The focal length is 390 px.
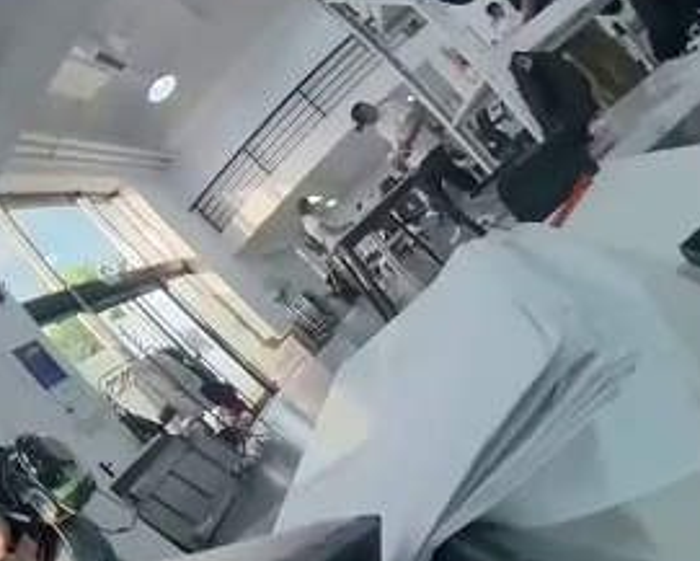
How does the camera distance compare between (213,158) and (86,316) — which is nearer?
(86,316)

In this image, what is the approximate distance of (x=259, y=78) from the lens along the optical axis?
236.87 inches

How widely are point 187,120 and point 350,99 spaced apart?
2.67 meters

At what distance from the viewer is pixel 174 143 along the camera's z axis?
631.2 centimetres

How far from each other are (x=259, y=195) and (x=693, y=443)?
6.61 m

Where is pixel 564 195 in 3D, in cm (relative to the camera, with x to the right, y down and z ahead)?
(28.4, -12.1, 47.6)

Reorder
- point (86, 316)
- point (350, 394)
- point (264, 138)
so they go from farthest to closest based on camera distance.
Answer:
point (264, 138), point (86, 316), point (350, 394)

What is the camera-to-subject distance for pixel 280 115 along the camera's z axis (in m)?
6.12

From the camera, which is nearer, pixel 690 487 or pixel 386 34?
pixel 690 487

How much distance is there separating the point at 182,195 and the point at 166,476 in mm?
5118

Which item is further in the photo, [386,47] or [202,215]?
[202,215]

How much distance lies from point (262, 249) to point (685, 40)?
6.09 metres

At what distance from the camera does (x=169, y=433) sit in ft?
9.57

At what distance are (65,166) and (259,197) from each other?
2.88m

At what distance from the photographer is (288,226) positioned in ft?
20.83

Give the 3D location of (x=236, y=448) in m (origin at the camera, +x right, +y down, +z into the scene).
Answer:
(-1.038, 1.458, 3.241)

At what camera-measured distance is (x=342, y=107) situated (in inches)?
238.98

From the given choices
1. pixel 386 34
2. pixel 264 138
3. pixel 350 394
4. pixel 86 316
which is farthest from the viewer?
pixel 264 138

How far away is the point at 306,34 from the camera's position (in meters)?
5.80

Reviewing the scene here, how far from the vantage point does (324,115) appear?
19.991ft

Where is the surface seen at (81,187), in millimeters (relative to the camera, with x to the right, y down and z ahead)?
(-3975, -1433, 5328)

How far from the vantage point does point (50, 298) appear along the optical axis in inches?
141.02

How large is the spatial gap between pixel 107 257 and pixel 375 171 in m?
4.04
